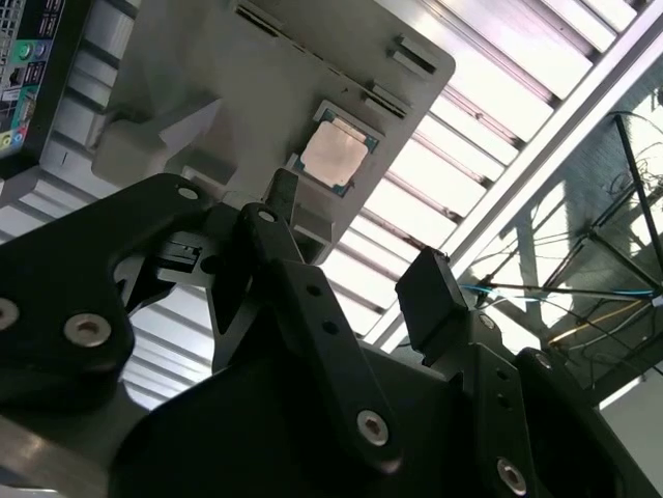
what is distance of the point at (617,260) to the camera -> 1281 mm
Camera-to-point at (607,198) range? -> 1233 mm
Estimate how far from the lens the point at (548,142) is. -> 336 mm
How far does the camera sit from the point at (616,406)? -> 1161 mm
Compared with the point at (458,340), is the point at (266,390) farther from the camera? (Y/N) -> N
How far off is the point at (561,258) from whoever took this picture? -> 1326 mm
